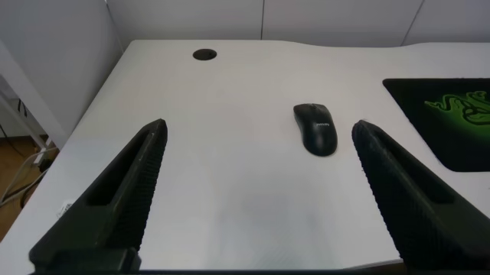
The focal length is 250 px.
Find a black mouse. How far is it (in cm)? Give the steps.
Position in the image: (311, 114)
Edge pixels: (301, 133), (333, 123)
Apparent size = √((333 - 301)² + (133 - 123)²) = 34 px
Real size ≈ 5.1 cm
Distance = focal length · real size / apparent size = 250 · 5.1 / 34 = 37.5 cm
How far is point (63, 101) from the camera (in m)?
0.398
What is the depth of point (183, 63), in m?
0.574
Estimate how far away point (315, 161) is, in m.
0.378
